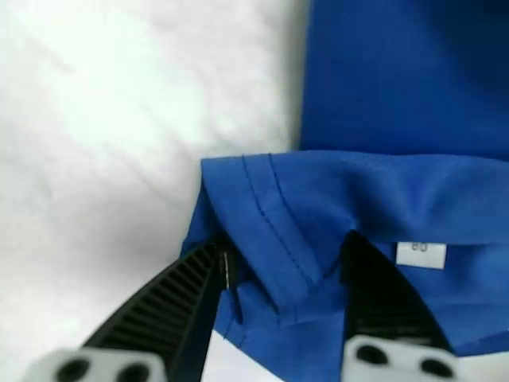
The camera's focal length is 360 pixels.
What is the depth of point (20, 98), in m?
0.11
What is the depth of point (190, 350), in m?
0.09
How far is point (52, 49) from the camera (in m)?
0.10
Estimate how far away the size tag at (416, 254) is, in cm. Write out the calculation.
Real size ≈ 1.8 cm
Opposite edges: (396, 252), (445, 257)
Size in pixels = √((445 − 396)² + (257 − 252)²) = 49 px
Distance from the camera = focal length × real size ÷ size in pixels = 360 × 1.8 ÷ 49 = 13.2 cm
